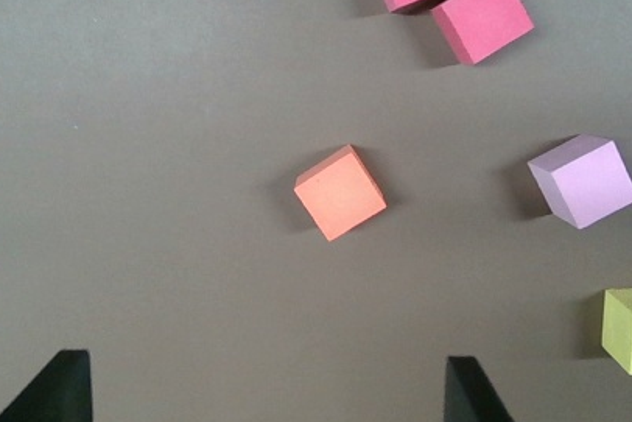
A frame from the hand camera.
> Suppose the frame gets spun around a half turn. Would the orange block seen at (338, 190) then be to the right or left of the purple block seen at (584, 179)?
A) left B) right
B) right
> Which way in the image should the purple block seen at (584, 179) be dragged so it ends up nearer the orange block seen at (338, 190), left or right?
A) right B) left
B) left
